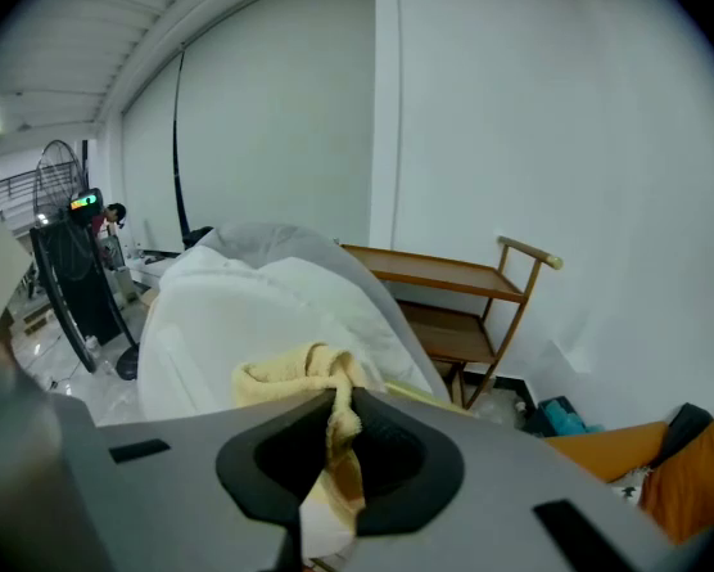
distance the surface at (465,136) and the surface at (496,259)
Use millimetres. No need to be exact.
About 497 millimeters.
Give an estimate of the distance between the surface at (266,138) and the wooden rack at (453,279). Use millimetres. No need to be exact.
About 1246 millimeters.
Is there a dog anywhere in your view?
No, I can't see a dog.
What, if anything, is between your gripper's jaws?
A pale yellow cloth is between my gripper's jaws.
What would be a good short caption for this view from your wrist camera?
Gripper with yellow cloth in a white-walled room
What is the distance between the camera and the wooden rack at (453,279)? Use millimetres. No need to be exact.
About 510 millimeters.
